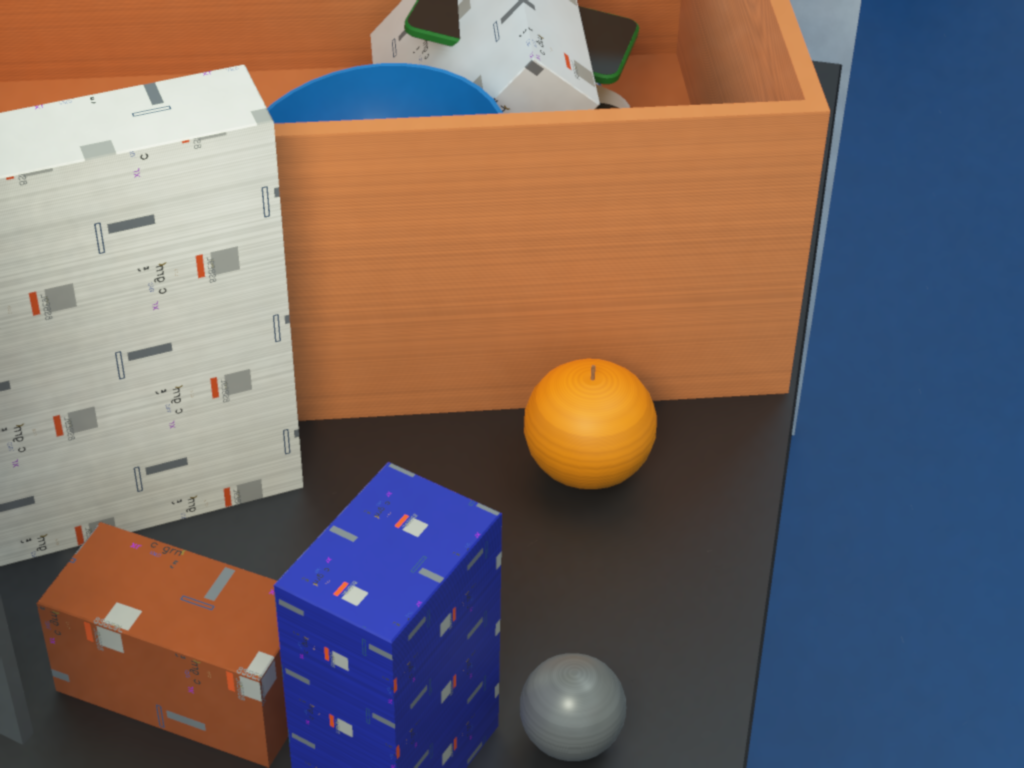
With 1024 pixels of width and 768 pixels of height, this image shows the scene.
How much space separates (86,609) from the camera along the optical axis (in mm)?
1052

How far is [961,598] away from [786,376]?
829 mm

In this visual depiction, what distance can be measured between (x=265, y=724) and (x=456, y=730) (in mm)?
100

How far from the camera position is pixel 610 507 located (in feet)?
3.98

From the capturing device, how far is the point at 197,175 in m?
1.04

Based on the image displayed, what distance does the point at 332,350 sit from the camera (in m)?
1.23

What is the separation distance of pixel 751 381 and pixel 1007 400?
3.428 ft

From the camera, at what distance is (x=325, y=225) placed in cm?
116.2

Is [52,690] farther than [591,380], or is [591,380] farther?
[591,380]

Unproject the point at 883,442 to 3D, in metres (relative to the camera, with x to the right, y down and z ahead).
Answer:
(0.406, 0.064, 2.193)

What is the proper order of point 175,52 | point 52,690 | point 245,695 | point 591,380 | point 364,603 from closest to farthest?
point 364,603, point 245,695, point 52,690, point 591,380, point 175,52

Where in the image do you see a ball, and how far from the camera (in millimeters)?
[572,707], 1039 millimeters

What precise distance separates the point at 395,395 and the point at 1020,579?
1006 mm

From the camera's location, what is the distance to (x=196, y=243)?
1.07m

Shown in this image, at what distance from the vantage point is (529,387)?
4.152ft

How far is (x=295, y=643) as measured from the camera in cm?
96.2

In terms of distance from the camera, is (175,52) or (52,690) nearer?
(52,690)

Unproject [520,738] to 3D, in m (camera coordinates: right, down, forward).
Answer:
(0.005, 0.192, 1.087)
